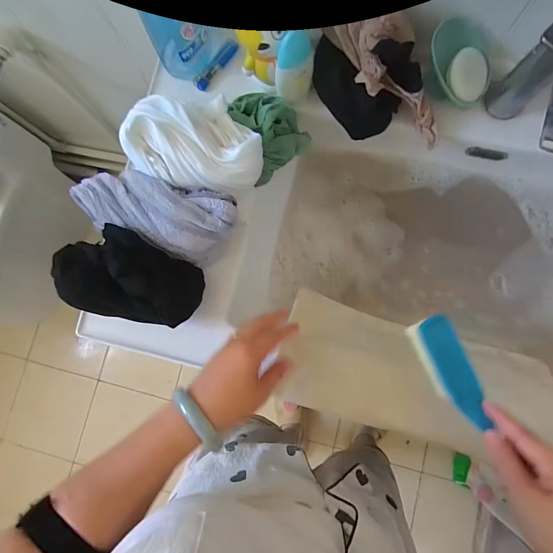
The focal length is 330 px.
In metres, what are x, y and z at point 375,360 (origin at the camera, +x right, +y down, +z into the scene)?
(0.130, 0.111, 0.439)

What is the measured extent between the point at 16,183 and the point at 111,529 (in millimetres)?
1065

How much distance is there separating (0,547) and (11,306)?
1236mm

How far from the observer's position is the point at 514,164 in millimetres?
498

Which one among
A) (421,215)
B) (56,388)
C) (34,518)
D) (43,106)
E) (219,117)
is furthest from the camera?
(56,388)

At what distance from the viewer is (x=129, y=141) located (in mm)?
359

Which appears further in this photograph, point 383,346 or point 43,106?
point 43,106

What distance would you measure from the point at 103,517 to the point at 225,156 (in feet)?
1.15

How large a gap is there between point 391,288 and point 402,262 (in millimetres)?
43

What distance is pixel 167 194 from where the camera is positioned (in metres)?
0.37

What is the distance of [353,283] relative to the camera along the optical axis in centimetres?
51.3

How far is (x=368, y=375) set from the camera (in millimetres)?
430

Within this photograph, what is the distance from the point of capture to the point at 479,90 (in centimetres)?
43.6

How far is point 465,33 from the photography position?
41.7 cm

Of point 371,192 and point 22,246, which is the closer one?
point 371,192

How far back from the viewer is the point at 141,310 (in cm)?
39.3

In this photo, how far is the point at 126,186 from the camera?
0.39m

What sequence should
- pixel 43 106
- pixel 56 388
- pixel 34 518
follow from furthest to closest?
pixel 56 388, pixel 43 106, pixel 34 518

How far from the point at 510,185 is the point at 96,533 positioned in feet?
2.12

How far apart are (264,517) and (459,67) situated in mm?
532

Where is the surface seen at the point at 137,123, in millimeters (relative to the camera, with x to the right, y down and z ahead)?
(-147, -162, 353)

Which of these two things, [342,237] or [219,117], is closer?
[219,117]

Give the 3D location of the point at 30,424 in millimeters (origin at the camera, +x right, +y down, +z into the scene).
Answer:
(-956, 575, 1295)
